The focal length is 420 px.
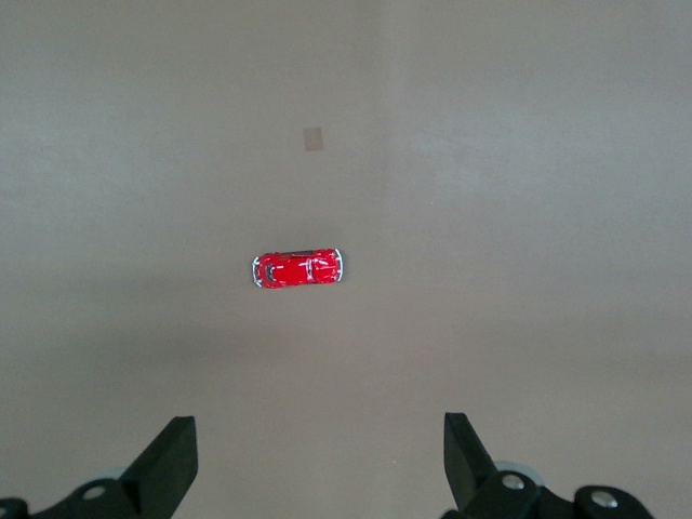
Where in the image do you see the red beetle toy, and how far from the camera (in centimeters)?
[298, 268], 53.8 centimeters

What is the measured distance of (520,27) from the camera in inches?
21.43

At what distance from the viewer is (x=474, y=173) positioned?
0.57 meters

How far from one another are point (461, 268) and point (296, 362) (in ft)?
0.87

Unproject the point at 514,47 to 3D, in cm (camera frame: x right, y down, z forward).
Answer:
(21.7, -28.6, 54.7)

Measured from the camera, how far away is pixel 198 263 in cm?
55.9

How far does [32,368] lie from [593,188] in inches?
31.78

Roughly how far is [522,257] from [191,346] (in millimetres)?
476

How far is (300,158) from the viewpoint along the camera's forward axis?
1.802 ft

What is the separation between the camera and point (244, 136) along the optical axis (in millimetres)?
541

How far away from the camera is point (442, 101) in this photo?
551 mm

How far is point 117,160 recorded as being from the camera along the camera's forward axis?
53.3cm

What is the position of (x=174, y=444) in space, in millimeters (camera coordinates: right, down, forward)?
(-55, 57, 131)

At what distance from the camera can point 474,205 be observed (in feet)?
1.88

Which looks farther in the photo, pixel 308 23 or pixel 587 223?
pixel 587 223

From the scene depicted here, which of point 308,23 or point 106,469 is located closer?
point 308,23

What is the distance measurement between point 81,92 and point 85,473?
515mm
